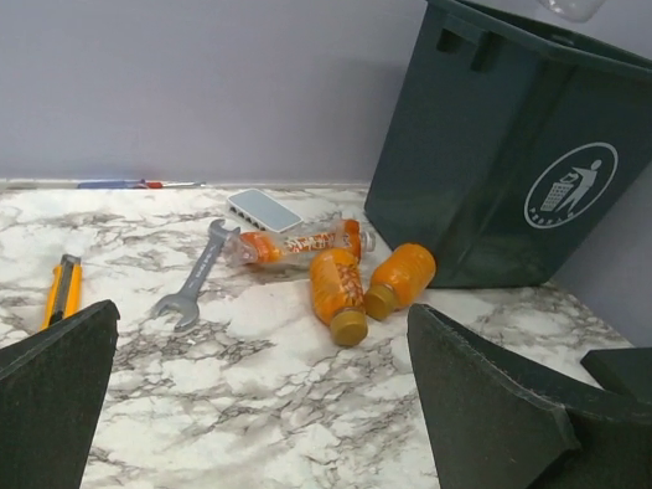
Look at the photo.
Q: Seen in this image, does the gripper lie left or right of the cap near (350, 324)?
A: left
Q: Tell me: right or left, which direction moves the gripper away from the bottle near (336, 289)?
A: left
